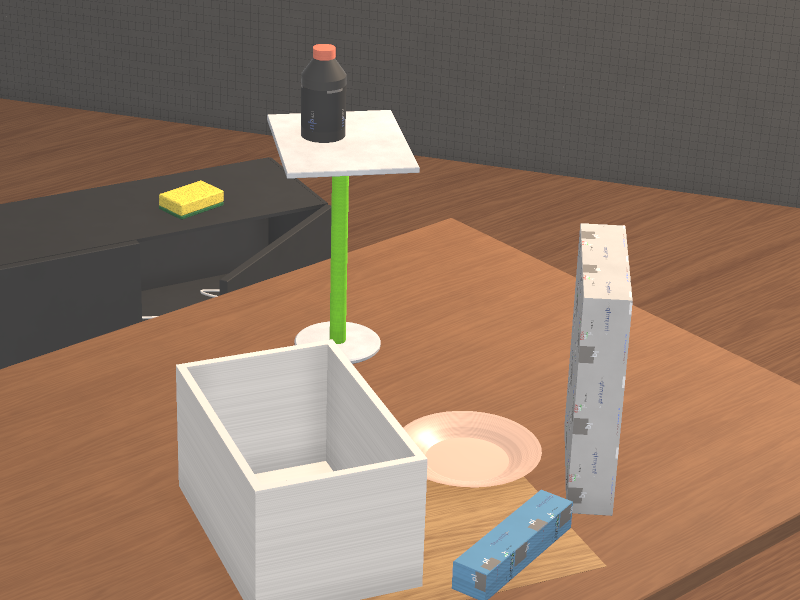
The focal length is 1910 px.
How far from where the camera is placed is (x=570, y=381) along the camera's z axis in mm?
2416

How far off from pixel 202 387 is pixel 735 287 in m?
2.364

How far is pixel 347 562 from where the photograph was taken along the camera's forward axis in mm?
2128

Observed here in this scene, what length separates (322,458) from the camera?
2415 mm

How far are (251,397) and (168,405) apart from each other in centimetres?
24.1

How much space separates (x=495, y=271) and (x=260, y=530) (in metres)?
0.970

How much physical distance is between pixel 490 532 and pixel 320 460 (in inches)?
11.49

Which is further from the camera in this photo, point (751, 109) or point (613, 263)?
point (751, 109)

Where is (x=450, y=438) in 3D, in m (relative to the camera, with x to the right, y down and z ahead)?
(0.065, 0.179, 2.475)

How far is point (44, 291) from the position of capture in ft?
9.847

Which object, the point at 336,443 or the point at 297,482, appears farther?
the point at 336,443

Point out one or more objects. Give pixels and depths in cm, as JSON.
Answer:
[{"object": "bottle", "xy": [323, 97], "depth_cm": 252.7}, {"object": "plate", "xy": [474, 448], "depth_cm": 245.5}]

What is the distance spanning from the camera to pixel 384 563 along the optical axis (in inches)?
84.62

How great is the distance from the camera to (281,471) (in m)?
2.393

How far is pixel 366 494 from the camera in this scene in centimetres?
209.8

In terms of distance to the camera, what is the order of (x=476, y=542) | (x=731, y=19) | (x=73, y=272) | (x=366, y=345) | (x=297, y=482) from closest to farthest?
(x=297, y=482), (x=476, y=542), (x=366, y=345), (x=73, y=272), (x=731, y=19)

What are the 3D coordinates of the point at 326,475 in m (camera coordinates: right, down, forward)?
(-0.080, 0.190, 2.072)

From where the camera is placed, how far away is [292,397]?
2358mm
